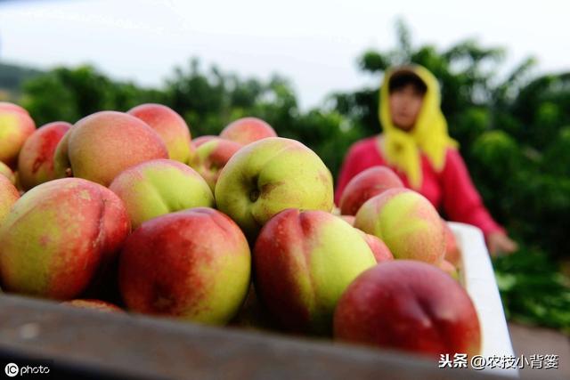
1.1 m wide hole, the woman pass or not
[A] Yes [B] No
A
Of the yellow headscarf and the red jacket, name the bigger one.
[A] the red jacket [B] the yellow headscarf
A
